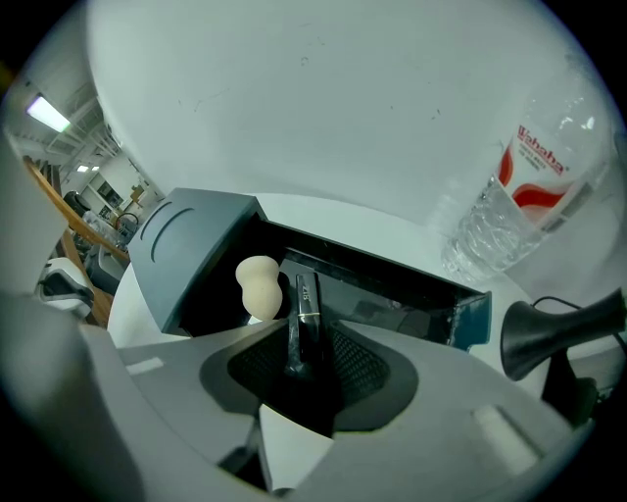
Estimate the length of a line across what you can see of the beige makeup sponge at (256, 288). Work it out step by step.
Physical size ≈ 3.3 cm
Edges: (242, 290), (280, 286)
Size in the image = √((280 − 242)² + (290 − 286)²) = 38 px
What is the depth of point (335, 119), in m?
0.12
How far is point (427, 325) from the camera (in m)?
0.11
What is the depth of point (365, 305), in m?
0.13
